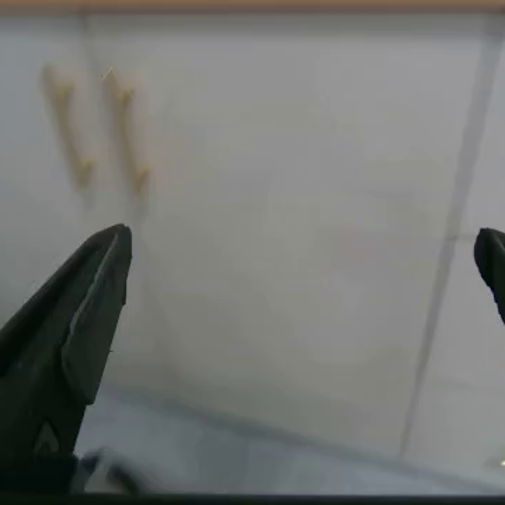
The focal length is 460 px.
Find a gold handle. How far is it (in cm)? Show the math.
Location: (58, 89)
Opposite edges: (51, 64), (88, 178)
Size in pixels = √((88 - 51)² + (178 - 64)²) = 120 px
True size ≈ 14.4 cm
Distance from the camera = focal length × true size / size in pixels = 460 × 14.4 / 120 = 55.2 cm
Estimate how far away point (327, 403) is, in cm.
77.7
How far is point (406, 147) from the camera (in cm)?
46.5
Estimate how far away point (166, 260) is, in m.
0.67
